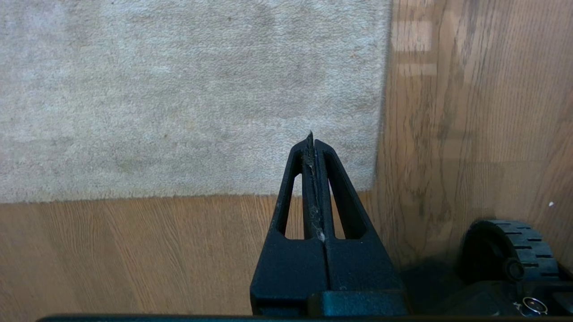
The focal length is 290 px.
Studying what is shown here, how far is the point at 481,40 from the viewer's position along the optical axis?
410 millimetres

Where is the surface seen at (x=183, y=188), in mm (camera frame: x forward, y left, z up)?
(504, 180, -40)

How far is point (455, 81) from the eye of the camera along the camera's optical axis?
1.422 feet

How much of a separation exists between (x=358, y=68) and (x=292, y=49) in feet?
0.33

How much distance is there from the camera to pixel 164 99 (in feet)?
1.47

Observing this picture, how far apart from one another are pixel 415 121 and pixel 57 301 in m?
0.82

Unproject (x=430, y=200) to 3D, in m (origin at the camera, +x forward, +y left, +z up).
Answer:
(0.513, -0.255, -0.062)

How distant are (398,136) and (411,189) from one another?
0.337ft

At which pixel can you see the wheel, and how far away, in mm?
[515, 254], 416 mm

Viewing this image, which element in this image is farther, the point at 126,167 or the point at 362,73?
the point at 126,167

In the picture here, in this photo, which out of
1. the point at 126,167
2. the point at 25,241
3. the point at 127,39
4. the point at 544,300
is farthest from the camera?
the point at 25,241

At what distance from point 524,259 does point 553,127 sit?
0.22m

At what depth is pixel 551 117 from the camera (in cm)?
44.9

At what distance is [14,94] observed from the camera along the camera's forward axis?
0.46m

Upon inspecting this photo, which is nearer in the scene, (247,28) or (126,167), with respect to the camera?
(247,28)

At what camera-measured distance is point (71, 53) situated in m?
0.43

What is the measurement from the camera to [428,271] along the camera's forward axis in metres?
0.50

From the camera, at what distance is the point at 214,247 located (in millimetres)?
562
